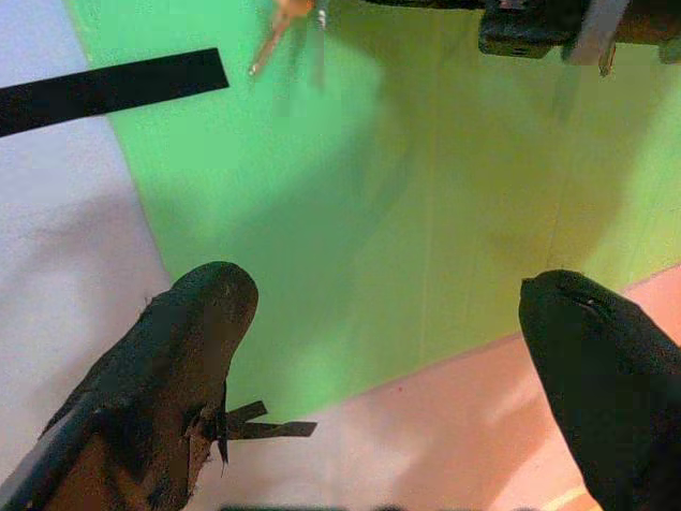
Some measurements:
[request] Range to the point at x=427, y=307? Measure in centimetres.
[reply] 32.4 cm from the camera.
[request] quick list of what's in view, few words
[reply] two dark gripper fingers, coloured sheet, black tape strips, key-like metal item, dark object at top edge
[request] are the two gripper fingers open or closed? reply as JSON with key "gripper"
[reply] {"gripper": "open"}
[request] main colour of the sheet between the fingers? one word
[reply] Green
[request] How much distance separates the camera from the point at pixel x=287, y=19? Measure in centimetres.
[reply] It's about 18.9 cm away.
